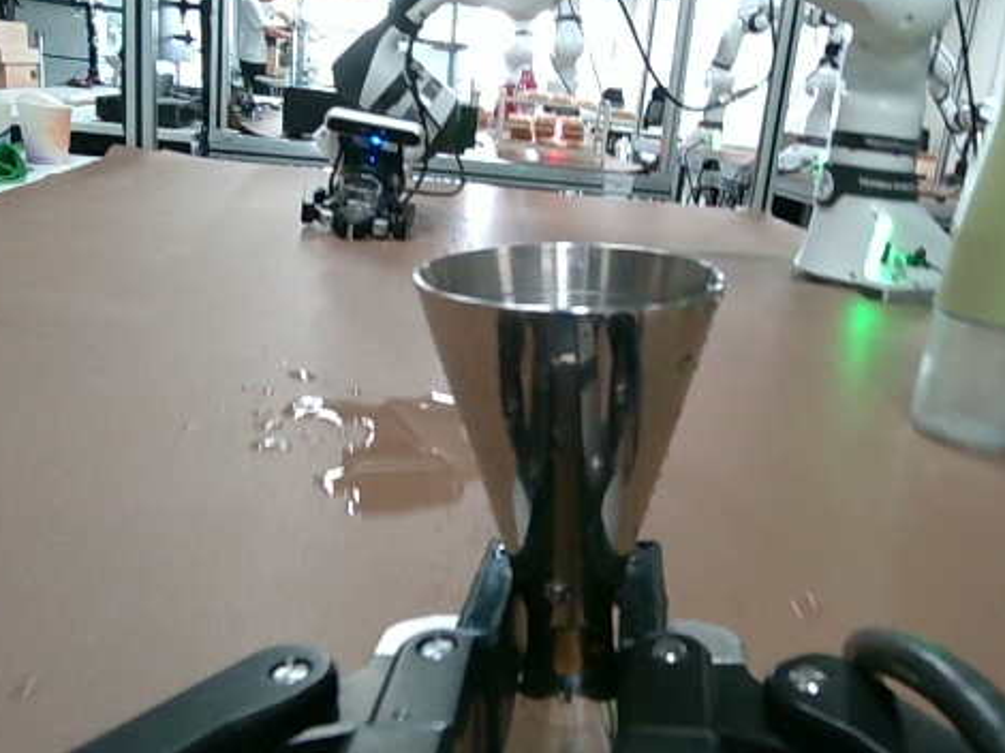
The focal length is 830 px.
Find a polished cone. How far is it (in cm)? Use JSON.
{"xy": [567, 341], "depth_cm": 10.8}
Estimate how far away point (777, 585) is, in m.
0.348
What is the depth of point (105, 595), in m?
0.286
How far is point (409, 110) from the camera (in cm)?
115.3
